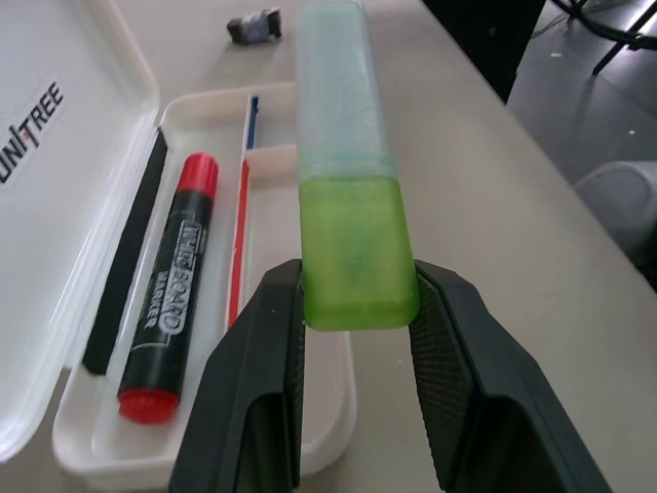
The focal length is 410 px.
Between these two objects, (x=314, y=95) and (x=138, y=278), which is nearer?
(x=314, y=95)

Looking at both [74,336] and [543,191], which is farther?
[543,191]

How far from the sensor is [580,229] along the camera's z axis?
0.19 metres

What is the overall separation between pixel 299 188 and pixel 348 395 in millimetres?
68

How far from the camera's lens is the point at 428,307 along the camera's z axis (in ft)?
0.27

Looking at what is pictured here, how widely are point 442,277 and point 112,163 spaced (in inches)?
6.77

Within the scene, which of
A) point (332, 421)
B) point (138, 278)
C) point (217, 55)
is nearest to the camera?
point (332, 421)

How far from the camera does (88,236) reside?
16.2cm

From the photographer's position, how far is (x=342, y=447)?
0.12 metres

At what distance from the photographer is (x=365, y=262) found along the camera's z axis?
93 millimetres

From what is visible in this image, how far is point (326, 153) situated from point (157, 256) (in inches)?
3.92

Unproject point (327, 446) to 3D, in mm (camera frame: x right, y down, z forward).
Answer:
(0, 61, 124)

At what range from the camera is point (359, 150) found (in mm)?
112

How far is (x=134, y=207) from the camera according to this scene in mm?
194

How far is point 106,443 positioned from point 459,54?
13.10 inches

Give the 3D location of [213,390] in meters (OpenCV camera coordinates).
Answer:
(-0.017, 0.022, 0.061)

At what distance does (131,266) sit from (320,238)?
4.80 inches

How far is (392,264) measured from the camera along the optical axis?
0.09 meters

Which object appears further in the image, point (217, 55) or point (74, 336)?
point (217, 55)

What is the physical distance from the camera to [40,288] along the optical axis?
134 millimetres

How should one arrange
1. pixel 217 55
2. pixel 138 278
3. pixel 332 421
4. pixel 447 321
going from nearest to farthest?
pixel 447 321 < pixel 332 421 < pixel 138 278 < pixel 217 55

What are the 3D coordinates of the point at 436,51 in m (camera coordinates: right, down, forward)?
(0.087, -0.156, 0.319)

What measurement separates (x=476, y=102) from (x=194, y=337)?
0.23 m
